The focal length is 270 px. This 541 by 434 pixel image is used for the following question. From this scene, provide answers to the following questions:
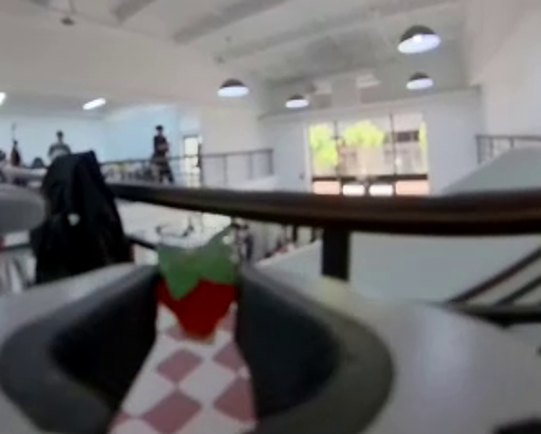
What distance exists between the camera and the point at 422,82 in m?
6.041

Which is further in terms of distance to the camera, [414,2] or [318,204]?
[414,2]

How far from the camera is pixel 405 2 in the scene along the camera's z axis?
4375 mm

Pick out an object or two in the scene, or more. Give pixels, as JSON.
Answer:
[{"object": "green cap", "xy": [189, 266]}]

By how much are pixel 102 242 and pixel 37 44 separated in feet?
16.831

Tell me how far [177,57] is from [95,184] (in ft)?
19.415

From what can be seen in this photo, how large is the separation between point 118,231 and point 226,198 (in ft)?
1.395

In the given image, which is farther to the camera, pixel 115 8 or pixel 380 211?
pixel 115 8

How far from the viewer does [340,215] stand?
23.51 inches

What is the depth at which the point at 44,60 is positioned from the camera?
319.8 centimetres

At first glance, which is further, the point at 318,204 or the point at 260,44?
the point at 260,44

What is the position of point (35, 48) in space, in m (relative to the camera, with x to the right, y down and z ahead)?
(-4.071, -2.809, 2.983)

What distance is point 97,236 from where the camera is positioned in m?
0.741

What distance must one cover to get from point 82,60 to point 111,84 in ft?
2.511

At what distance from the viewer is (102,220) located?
0.772 meters

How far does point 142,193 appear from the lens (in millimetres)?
894

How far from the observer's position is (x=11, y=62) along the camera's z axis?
276.0cm

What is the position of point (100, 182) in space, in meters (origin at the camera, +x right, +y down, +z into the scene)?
(-0.565, -0.093, 0.803)
